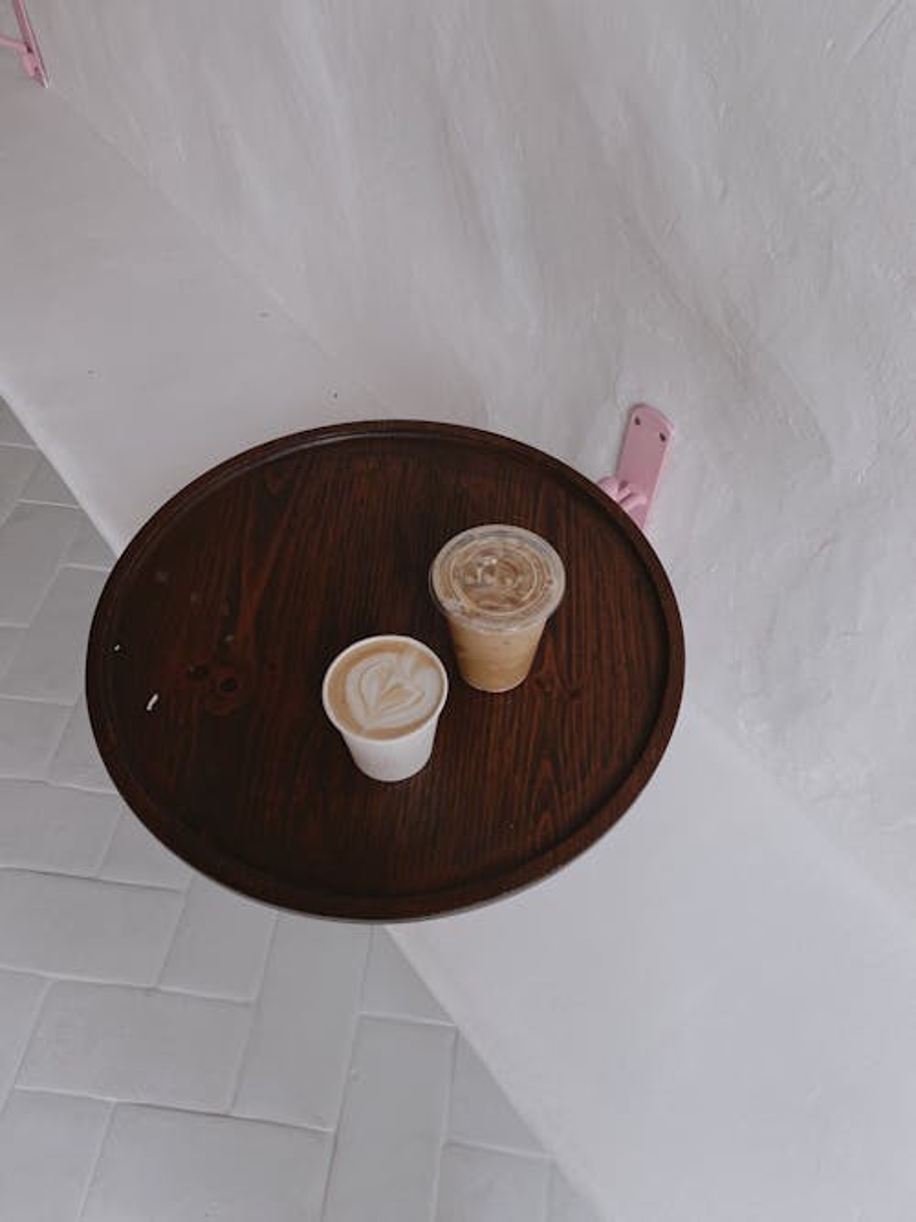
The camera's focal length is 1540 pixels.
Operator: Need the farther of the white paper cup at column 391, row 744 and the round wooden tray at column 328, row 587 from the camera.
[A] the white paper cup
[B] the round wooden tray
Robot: [B]
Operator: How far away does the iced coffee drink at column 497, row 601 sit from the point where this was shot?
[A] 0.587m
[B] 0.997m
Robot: [B]
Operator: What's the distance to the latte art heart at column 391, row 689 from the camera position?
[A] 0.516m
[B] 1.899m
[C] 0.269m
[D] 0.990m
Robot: [D]
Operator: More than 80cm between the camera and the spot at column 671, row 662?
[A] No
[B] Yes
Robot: [B]
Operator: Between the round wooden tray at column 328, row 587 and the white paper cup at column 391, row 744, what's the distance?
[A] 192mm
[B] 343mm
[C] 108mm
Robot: [A]
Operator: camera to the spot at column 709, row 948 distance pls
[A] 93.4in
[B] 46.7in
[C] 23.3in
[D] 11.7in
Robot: [B]
